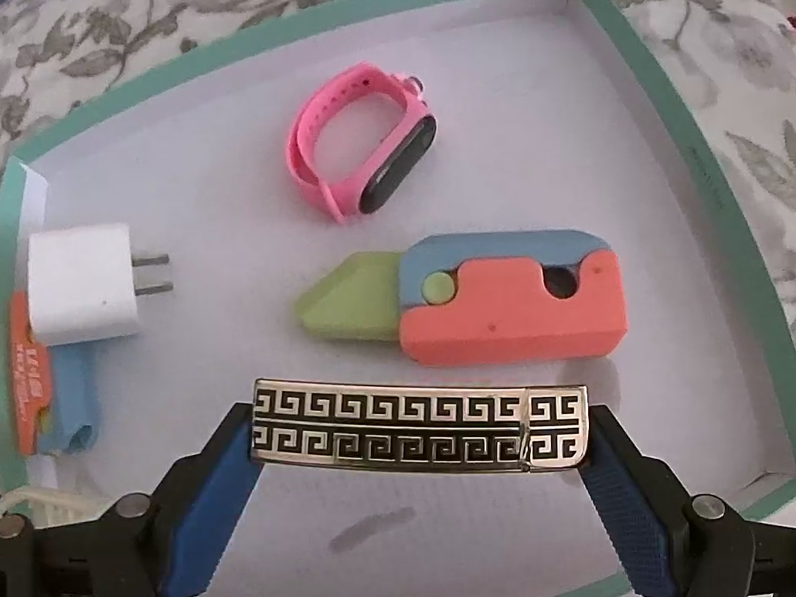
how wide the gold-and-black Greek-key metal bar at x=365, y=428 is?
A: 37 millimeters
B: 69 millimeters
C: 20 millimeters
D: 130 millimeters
C
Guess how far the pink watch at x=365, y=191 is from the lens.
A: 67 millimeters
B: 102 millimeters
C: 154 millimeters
C
